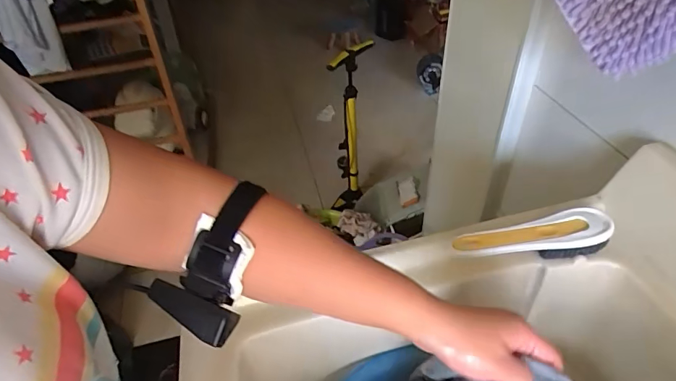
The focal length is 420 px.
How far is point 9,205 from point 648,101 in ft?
2.659

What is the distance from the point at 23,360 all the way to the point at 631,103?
0.817m

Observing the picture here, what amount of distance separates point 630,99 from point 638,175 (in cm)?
23.9

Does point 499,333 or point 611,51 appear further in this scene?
point 611,51

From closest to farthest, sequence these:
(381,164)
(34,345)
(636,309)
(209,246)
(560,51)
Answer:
(34,345)
(209,246)
(636,309)
(560,51)
(381,164)

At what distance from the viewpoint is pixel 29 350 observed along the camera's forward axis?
0.224 meters

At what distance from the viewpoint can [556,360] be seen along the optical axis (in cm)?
33.2

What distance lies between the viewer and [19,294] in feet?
0.781

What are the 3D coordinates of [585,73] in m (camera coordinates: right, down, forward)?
(0.402, -0.190, 0.678)

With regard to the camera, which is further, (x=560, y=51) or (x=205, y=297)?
(x=560, y=51)

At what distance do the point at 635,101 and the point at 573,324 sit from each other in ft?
1.273

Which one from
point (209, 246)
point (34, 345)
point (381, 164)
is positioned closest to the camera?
point (34, 345)

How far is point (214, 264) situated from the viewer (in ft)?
1.029

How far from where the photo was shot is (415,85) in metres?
2.330

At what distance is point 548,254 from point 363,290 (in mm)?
279

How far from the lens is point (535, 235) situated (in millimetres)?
488

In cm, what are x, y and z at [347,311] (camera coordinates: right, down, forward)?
(0.8, 9.8, 33.6)

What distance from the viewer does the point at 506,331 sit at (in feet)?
1.047

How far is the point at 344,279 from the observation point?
0.328 meters

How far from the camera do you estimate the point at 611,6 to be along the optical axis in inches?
16.47

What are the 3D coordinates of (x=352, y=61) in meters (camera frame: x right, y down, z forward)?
(0.045, -0.412, 1.335)

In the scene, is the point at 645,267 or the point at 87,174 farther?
the point at 645,267

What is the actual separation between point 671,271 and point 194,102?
2047 mm
